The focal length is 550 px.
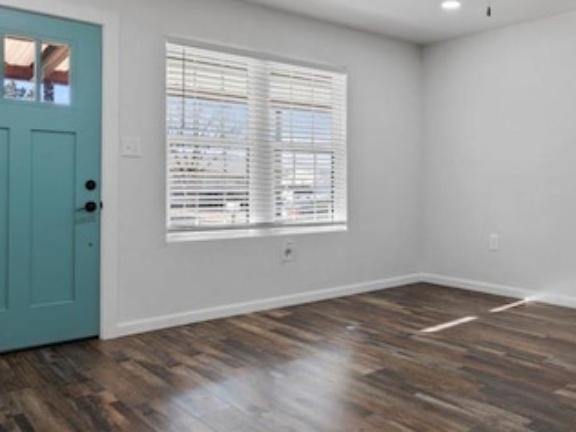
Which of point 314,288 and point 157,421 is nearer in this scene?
point 157,421

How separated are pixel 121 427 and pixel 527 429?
5.92 feet

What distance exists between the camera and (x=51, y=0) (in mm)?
3741

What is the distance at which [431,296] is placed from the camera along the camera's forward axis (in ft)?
16.9

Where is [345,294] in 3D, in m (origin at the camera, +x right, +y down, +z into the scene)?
(0.58, 0.75, 5.29)

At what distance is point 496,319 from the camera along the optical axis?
13.8ft

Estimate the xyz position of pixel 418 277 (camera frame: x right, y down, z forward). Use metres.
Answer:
(1.46, 0.68, 5.91)

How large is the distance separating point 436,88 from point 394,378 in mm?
3631

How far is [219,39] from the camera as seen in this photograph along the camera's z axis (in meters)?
4.44

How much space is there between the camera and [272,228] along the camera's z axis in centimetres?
486

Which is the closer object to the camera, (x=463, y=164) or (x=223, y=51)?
(x=223, y=51)

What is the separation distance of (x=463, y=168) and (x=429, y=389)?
3.11 m

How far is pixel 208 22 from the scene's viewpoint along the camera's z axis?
4.39m

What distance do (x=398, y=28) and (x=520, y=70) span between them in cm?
124

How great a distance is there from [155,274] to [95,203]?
2.21 feet

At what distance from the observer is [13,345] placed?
148 inches

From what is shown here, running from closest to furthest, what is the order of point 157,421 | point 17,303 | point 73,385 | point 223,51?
point 157,421 → point 73,385 → point 17,303 → point 223,51

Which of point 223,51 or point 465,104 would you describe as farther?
point 465,104

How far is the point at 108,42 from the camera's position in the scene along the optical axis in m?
3.95

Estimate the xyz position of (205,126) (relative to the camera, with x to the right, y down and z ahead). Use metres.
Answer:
(-0.63, -0.72, 4.46)

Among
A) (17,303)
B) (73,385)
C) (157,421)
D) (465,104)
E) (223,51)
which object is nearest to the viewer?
(157,421)

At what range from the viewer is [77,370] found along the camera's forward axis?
133 inches

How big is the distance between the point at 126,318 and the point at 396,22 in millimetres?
3440
